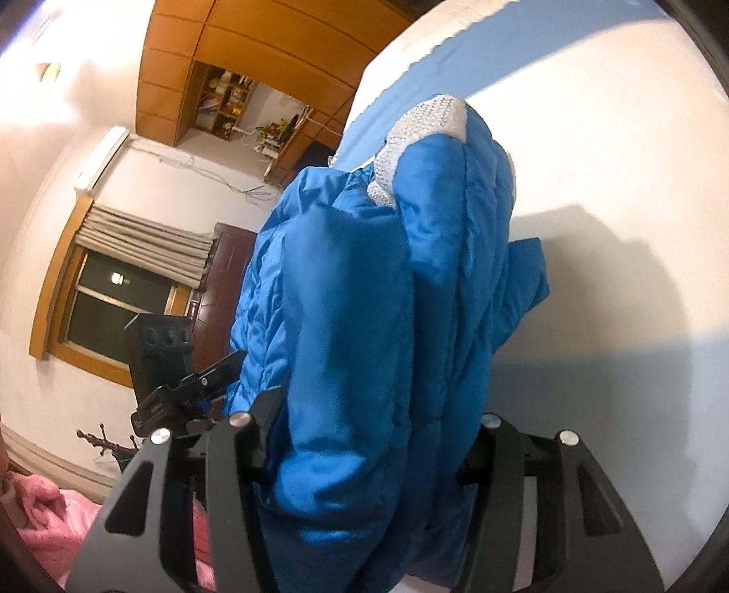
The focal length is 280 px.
distance camera the jacket near (387, 319)
6.8 centimetres
From where the camera sits, does pixel (434, 345) lie nearer than pixel (247, 168)?
Yes
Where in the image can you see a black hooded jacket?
No black hooded jacket in this image
How far is pixel (311, 493) to pixel (238, 416)?
3.4 centimetres
